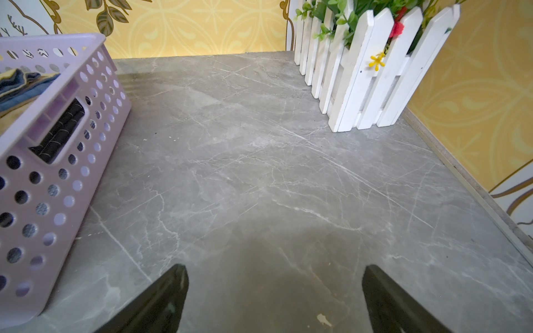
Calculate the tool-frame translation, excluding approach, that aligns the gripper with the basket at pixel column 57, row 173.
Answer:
162 mm left, then 21 mm up
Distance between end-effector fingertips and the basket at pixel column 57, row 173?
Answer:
174 mm
